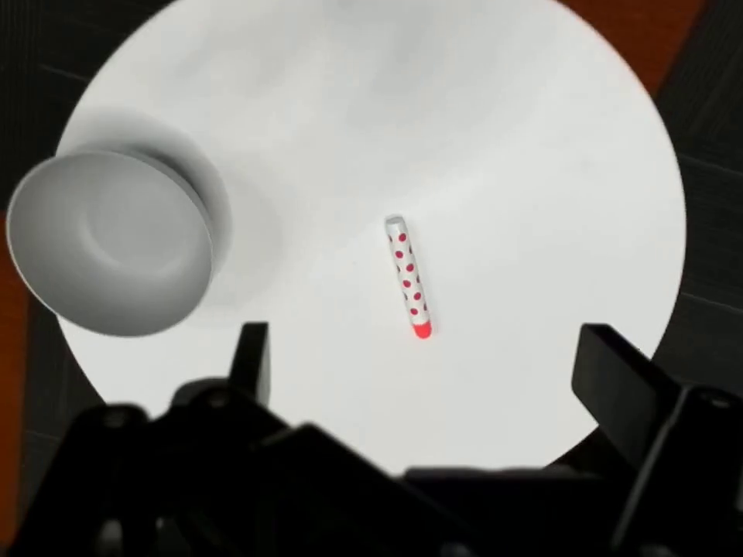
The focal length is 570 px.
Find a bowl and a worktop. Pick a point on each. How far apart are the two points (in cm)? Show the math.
Bowl: at (113, 240), depth: about 53.8 cm
Worktop: at (526, 178), depth: about 49.3 cm
Difference in the image plane: about 37.8 cm
Depth difference = 53.8 - 49.3 = 4.5 cm
Total distance = sqrt(difference in the image plane^2 + depth difference^2) = sqrt(37.8^2 + 4.5^2) = 38.1 cm
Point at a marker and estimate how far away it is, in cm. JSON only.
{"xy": [407, 276], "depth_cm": 53.3}
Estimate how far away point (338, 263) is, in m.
0.542
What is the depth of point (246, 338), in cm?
14.4
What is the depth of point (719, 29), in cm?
107.8
